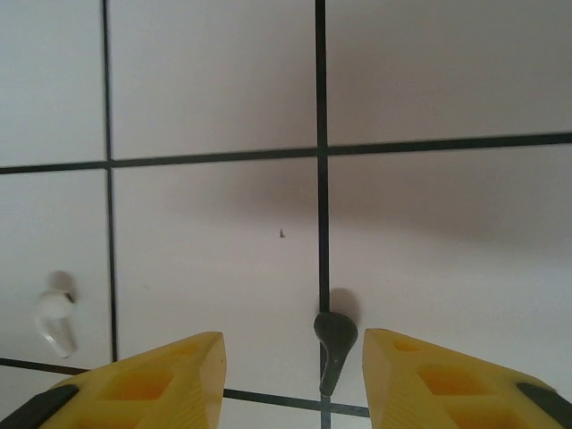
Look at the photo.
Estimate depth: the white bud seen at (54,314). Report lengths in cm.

Depth: 17.2 cm.

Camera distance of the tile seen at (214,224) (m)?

The tile seen at (214,224) sits about 0.149 m away.

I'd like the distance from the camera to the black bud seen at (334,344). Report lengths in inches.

Roughly 5.1 in.

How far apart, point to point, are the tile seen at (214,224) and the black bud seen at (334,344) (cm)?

About 6.8 cm.

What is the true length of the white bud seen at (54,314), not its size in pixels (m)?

0.030 m end to end.

